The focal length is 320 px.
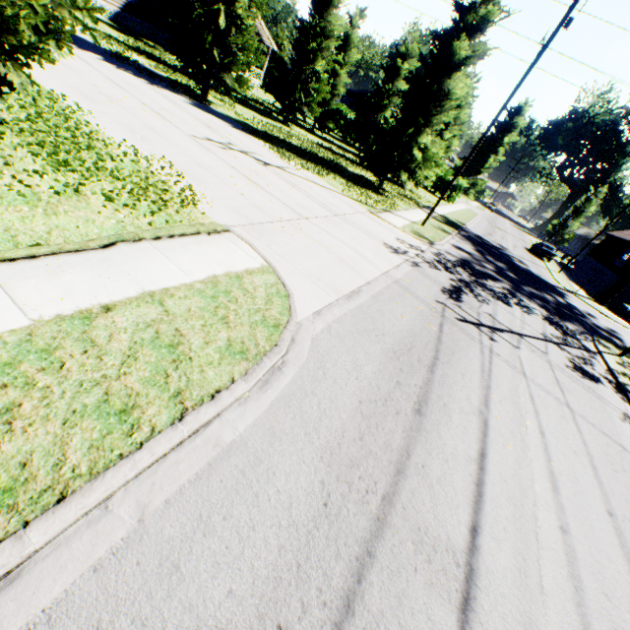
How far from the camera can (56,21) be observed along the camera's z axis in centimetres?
623

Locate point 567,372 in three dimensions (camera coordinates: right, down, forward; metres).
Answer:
(8.49, 1.94, 10.59)

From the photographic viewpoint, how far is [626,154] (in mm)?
71438

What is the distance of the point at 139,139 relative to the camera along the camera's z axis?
9.39m

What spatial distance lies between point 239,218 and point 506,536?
27.2 ft

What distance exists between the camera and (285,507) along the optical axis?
3.34 m

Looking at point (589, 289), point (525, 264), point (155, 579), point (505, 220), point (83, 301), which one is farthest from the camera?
point (505, 220)

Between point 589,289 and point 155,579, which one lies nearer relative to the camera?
point 155,579

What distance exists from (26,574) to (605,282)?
4755 centimetres

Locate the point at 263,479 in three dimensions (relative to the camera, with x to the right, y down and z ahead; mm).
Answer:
(-567, 1807, 3453)

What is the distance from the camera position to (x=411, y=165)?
1953 centimetres

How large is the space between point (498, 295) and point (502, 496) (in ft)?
38.0

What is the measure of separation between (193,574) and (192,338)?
2631 millimetres

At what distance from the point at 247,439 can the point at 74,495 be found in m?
1.64

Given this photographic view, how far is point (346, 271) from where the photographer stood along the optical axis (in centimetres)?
869

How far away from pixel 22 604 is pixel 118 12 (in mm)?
39965

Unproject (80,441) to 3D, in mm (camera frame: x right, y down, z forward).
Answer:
(-2138, 1152, 2869)

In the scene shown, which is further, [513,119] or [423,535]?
[513,119]

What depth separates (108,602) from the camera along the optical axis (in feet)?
7.53

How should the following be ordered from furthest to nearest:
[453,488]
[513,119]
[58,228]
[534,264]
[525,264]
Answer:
1. [513,119]
2. [534,264]
3. [525,264]
4. [58,228]
5. [453,488]

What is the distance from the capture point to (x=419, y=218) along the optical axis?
66.9 feet

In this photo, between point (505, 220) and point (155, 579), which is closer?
point (155, 579)

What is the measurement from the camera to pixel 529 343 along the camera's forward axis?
1114cm
